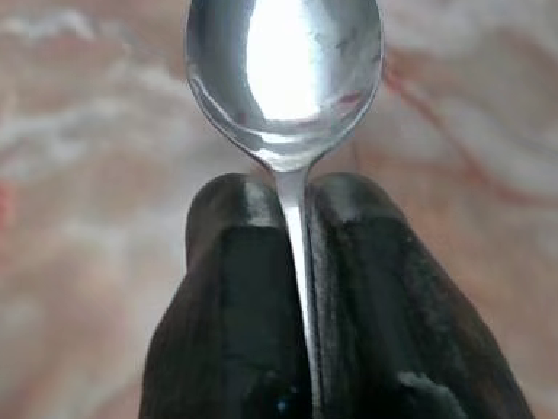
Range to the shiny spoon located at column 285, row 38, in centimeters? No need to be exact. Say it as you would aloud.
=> twelve centimetres
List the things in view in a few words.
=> metal spoon, two black gripper fingers
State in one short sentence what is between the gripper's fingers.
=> The handle of a spoon is between the gripper's fingers.
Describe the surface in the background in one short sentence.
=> The background is a blurry, marble-patterned surface in pinkish-brown and whitish tones.
